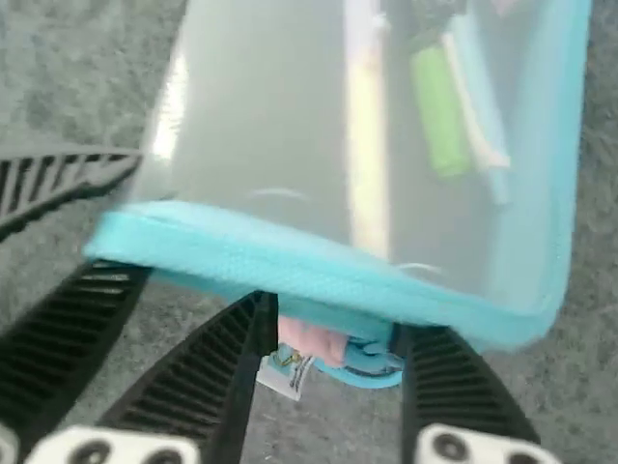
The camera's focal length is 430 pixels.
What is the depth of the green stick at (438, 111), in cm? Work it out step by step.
Physical size ≈ 1.8 cm
Endpoints: (420, 116), (460, 106)
Size in pixels = √((460 − 420)² + (116 − 106)²) = 41 px
Distance = focal length × physical size ÷ size in pixels = 430 × 1.8 ÷ 41 = 18.9 cm
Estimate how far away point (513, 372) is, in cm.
21.2
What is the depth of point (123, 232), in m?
0.119
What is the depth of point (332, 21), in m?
0.189
